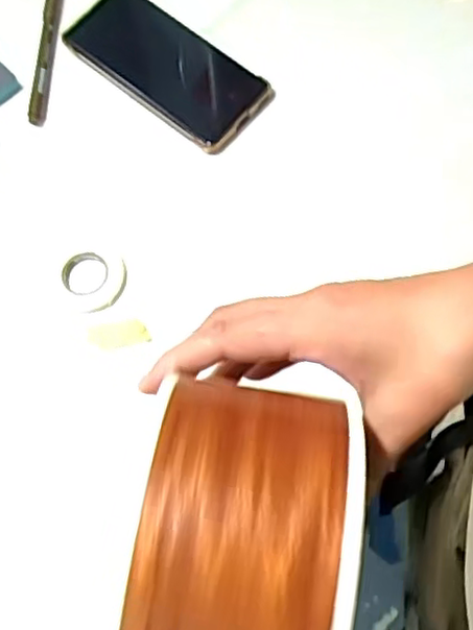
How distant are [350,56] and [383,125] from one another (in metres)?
0.063

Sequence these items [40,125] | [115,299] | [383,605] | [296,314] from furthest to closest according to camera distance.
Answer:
[383,605]
[40,125]
[115,299]
[296,314]

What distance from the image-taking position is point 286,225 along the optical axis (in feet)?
1.809

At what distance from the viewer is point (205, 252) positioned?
537mm

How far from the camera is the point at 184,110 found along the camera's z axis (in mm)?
572

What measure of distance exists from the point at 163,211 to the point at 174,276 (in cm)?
5.4

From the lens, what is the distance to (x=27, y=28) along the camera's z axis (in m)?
0.609

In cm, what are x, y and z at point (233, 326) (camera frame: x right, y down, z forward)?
(-0.1, 0.5, 27.7)

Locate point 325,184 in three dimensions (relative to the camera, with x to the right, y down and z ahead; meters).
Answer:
(0.070, -0.103, 0.562)

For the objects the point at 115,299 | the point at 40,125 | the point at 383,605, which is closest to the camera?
the point at 115,299

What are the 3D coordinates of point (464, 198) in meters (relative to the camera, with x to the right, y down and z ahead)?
(0.179, -0.091, 0.552)

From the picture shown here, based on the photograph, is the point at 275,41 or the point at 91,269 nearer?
the point at 91,269

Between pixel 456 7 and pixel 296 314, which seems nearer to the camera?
pixel 296 314

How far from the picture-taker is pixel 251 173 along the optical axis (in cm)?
56.0

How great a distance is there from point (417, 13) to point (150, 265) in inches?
12.10

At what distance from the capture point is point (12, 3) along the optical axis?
62.5 centimetres

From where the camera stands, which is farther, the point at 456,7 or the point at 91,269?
the point at 456,7

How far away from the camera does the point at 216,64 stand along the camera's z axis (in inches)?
23.18

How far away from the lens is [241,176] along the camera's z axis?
1.833ft

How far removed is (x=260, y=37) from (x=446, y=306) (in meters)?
0.398

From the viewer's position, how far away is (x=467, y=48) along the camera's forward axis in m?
0.580

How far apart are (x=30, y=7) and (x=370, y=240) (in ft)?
1.133

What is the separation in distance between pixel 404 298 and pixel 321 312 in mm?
35
